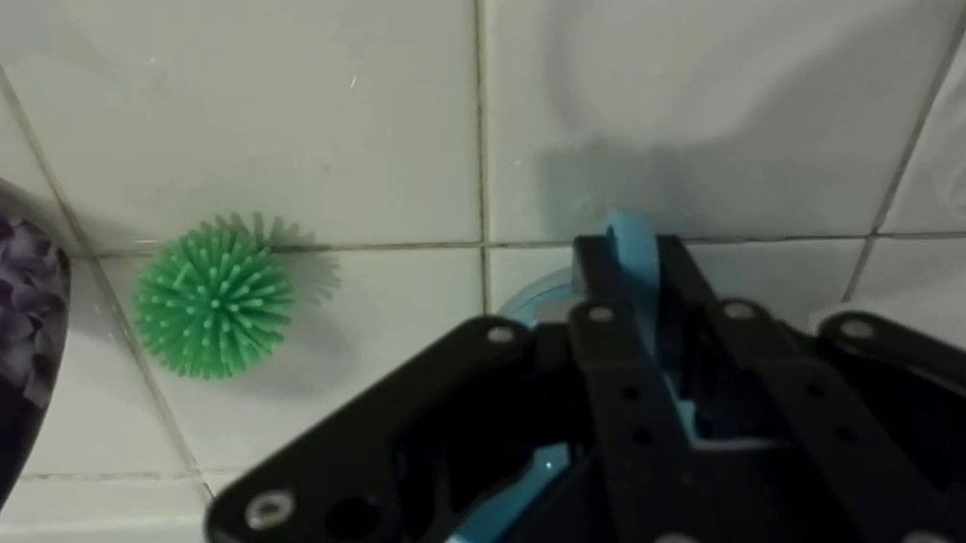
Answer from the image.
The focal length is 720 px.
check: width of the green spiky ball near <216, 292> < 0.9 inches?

Nope

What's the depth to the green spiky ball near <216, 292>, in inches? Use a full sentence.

The camera is separated from the green spiky ball near <216, 292> by 6.9 inches.

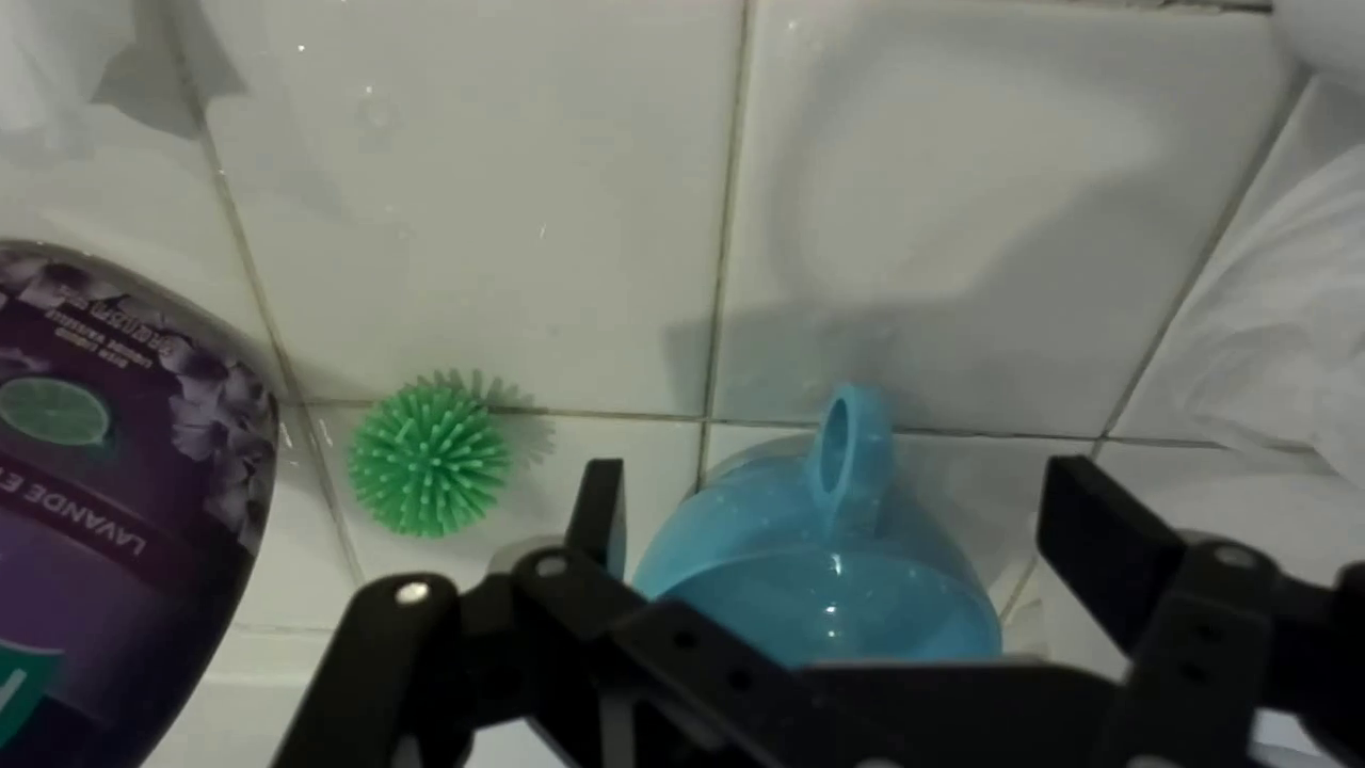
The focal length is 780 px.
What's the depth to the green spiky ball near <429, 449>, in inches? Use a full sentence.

The camera is separated from the green spiky ball near <429, 449> by 7.3 inches.

